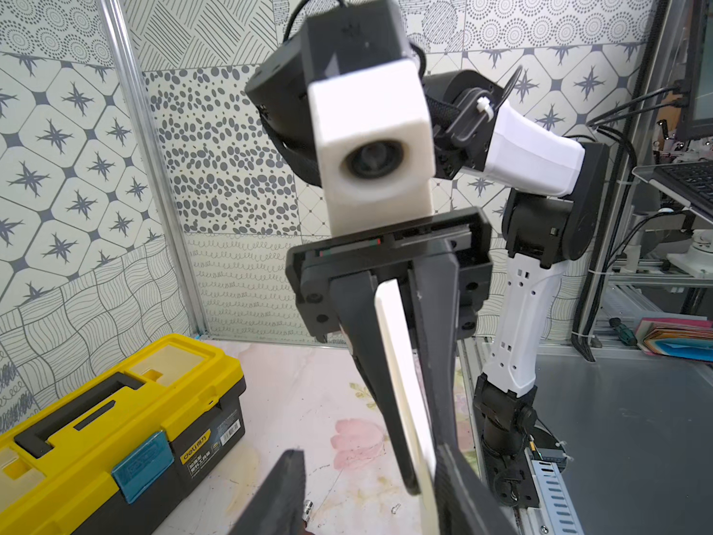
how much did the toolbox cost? can't tell from the photo
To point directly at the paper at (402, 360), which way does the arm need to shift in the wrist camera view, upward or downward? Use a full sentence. To point right at the paper at (402, 360), the image-frame shift for the gripper is up.
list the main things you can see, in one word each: robot, toolbox, table, laptop, wall
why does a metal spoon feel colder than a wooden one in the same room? metal carries heat away from your hand faster than wood does.
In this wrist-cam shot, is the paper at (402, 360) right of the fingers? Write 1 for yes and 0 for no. 1
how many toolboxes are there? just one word one
